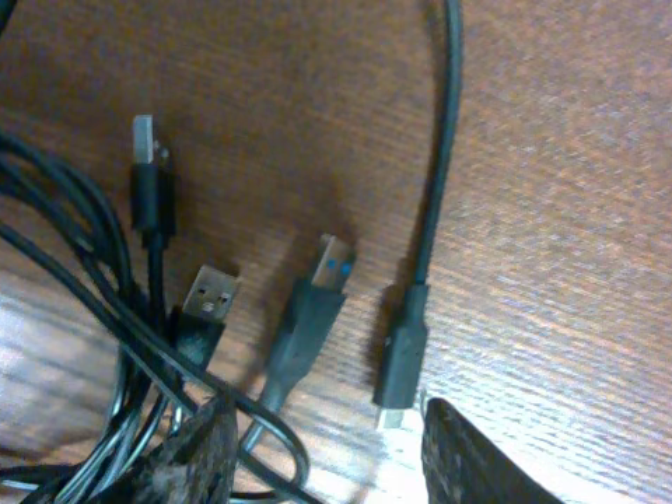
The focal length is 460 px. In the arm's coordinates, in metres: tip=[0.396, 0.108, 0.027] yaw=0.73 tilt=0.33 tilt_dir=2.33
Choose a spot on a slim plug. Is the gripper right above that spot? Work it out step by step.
Slim plug: pixel (401, 359)
Spot straight below the gripper: (334, 360)
Error right in the image ≈ 0.018 m
Error up in the image ≈ 0.002 m
Image right, in the arm's axes = (cos(yaw), sin(yaw)) = (cos(0.73), sin(0.73)) = (0.745, 0.667)
Image up, in the arm's axes = (-sin(yaw), cos(yaw)) = (-0.667, 0.745)
Move = error right · image right + error up · image up = 0.018 · (0.745, 0.667) + 0.002 · (-0.667, 0.745) = (0.012, 0.013) m
Target = tip + move = (0.396, 0.108) + (0.012, 0.013) = (0.408, 0.121) m
Length of the move = √(0.012² + 0.013²) = 0.018 m
Lined up (within 0.02 m)? 0.018 < 0.02, so yes
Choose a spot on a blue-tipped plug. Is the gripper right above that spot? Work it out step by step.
Blue-tipped plug: pixel (317, 301)
Spot straight below the gripper: (334, 360)
Error right in the image ≈ -0.005 m
Error up in the image ≈ 0.019 m
Image right, in the arm's axes = (cos(yaw), sin(yaw)) = (cos(0.73), sin(0.73)) = (0.745, 0.667)
Image up, in the arm's axes = (-sin(yaw), cos(yaw)) = (-0.667, 0.745)
Move = error right · image right + error up · image up = -0.005 · (0.745, 0.667) + 0.019 · (-0.667, 0.745) = (-0.016, 0.011) m
Target = tip + move = (0.396, 0.108) + (-0.016, 0.011) = (0.380, 0.119) m
Length of the move = √((-0.016)² + 0.011²) = 0.019 m
Lined up (within 0.02 m)? 0.019 < 0.02, so yes
